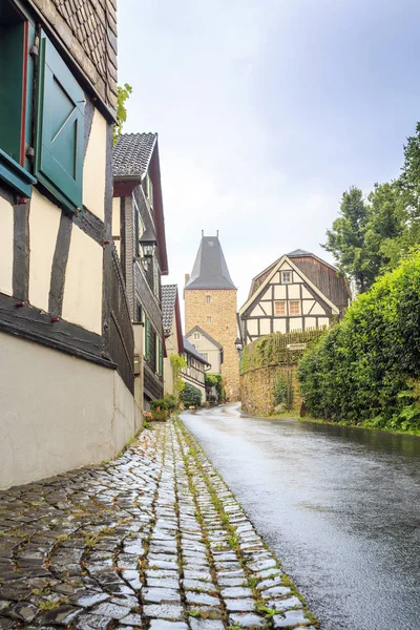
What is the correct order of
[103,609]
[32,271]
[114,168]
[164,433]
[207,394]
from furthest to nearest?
[207,394]
[114,168]
[164,433]
[32,271]
[103,609]

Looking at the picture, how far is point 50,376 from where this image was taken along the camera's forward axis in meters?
5.32

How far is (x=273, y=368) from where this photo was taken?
30.0 meters

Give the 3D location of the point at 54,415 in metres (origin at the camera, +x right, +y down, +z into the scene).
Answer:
(-1.41, 0.91, 5.33)

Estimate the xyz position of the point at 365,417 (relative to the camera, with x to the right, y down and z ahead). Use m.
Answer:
(4.04, 2.65, 15.22)

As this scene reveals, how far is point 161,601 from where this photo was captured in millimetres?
2553

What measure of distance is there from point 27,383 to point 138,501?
1.32 meters

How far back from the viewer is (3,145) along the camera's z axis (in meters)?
5.00

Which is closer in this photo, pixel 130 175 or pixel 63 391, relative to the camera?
pixel 63 391

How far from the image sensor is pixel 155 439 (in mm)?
10945

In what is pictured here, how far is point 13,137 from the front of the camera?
16.5ft

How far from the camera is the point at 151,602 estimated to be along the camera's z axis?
8.30 feet

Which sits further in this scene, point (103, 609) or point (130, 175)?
point (130, 175)

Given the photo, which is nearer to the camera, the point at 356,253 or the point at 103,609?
the point at 103,609

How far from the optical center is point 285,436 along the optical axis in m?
12.1

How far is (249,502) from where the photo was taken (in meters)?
5.03

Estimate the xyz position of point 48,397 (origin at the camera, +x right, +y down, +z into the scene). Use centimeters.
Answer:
(-144, 74, 524)

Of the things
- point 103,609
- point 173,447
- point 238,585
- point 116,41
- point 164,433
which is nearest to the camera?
point 103,609

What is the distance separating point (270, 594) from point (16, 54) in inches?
188

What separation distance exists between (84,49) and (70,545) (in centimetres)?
567

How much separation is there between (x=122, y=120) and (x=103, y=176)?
2.49m

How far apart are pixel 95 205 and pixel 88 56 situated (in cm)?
176

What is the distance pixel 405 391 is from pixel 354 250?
27.5m
